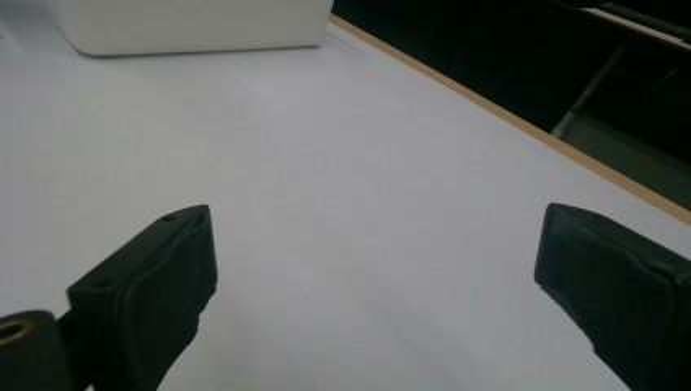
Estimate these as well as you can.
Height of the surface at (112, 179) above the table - 0.0 centimetres.
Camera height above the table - 15.2 centimetres.
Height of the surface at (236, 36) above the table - 1.8 centimetres.
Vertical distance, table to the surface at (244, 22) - 3.1 centimetres.
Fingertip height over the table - 7.8 centimetres.
